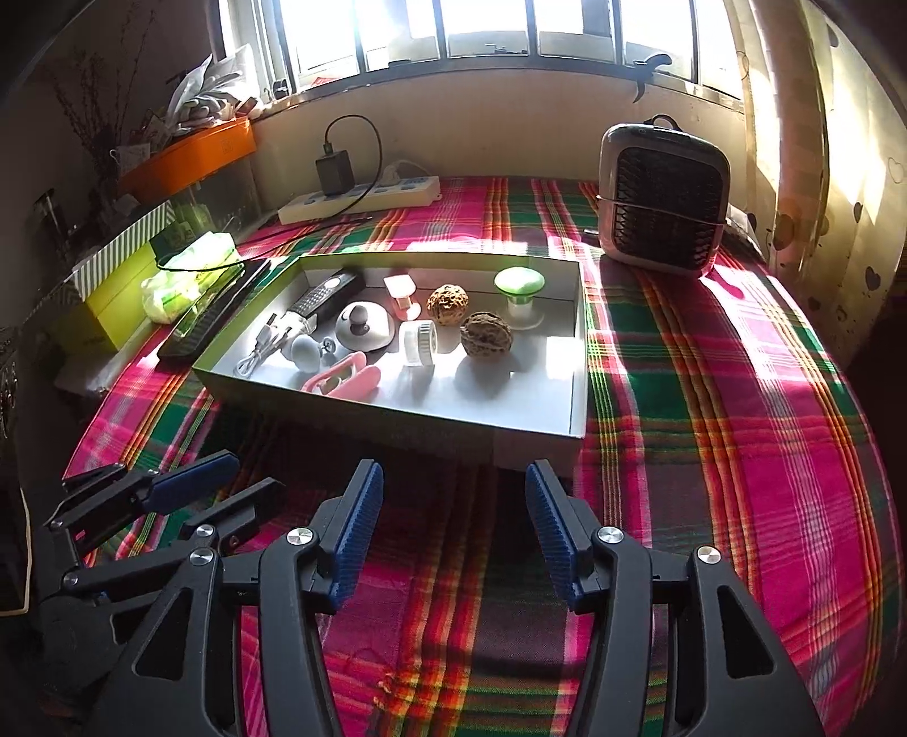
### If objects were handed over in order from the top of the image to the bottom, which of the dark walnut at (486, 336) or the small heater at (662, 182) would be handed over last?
The dark walnut

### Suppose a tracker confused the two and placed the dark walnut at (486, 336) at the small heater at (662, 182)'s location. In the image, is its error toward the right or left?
Right

